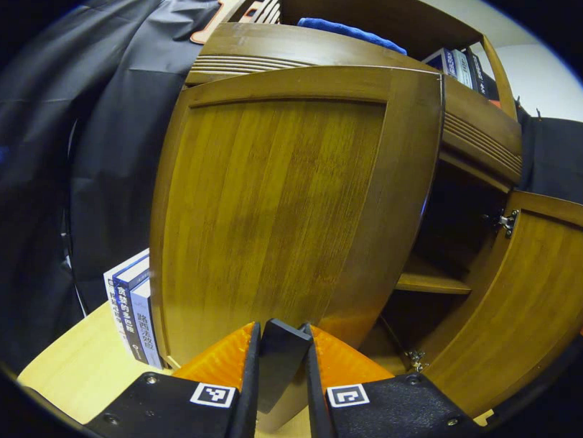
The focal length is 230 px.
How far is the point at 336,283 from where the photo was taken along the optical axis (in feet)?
0.44

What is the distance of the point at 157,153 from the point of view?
55.4 cm

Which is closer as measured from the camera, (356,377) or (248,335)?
(356,377)

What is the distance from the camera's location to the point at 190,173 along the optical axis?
203 millimetres

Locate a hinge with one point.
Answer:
(505,221)

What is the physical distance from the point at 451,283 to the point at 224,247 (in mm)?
390

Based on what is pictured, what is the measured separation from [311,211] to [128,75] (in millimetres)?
697

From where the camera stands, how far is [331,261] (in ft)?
0.45

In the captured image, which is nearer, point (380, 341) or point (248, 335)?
point (248, 335)

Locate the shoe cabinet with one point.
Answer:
(474, 142)

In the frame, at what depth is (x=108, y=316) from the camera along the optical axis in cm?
43.0

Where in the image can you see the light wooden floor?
[72, 367]

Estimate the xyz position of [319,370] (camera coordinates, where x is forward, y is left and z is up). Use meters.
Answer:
(0.080, -0.013, -0.075)

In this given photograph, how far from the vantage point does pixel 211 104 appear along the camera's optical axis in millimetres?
184

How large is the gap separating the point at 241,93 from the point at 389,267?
0.18m

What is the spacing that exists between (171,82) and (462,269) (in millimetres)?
891

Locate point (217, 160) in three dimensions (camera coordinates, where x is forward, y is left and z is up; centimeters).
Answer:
(18.1, 6.2, 5.7)

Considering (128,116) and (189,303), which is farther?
(128,116)

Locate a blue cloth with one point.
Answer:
[352,31]

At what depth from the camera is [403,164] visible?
0.11 meters

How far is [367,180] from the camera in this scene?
123 millimetres
